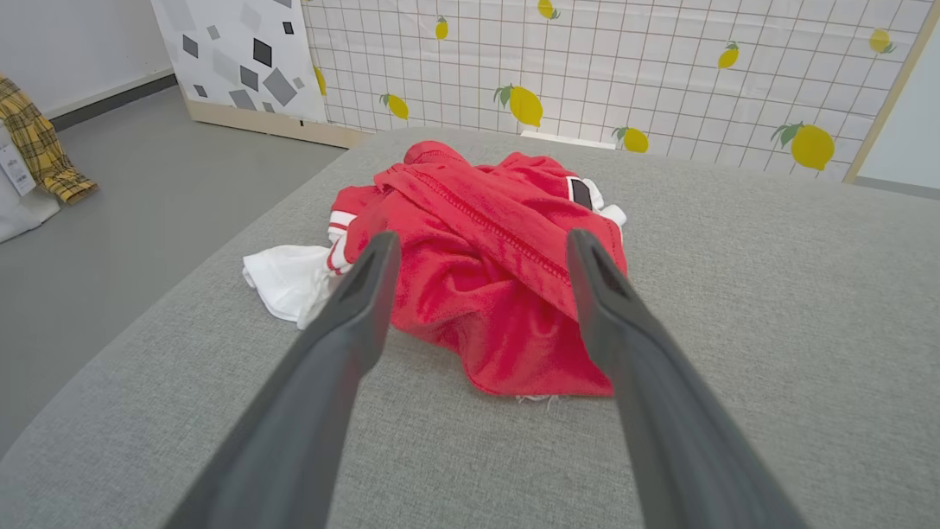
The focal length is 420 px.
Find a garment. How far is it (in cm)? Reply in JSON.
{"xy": [1, 96], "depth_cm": 93.1}
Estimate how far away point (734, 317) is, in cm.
25.7
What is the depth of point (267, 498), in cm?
5.2
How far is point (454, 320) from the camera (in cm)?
21.1
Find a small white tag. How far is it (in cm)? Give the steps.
Position in the image: (8, 156)
Edge pixels: (2, 148), (30, 190)
Size in pixels = √((30 − 2)² + (190 − 148)²) = 50 px
True size ≈ 10.9 cm
Depth = focal length × true size / size in pixels = 420 × 10.9 / 50 = 91.6 cm
